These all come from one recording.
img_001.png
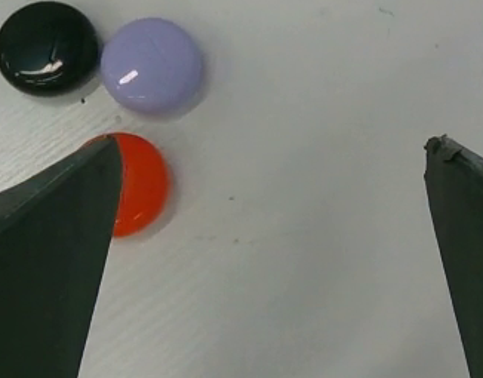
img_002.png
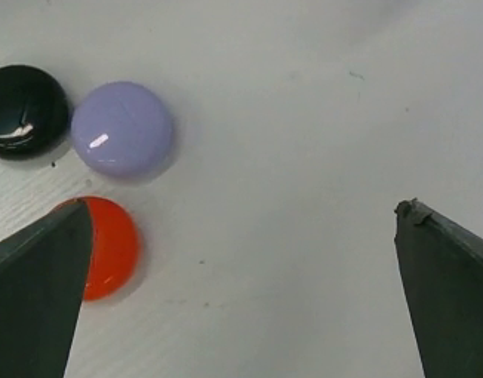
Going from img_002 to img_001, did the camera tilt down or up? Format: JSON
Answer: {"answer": "down"}
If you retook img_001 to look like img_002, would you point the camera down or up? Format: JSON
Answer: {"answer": "up"}
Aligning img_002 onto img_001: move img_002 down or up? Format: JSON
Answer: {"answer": "up"}
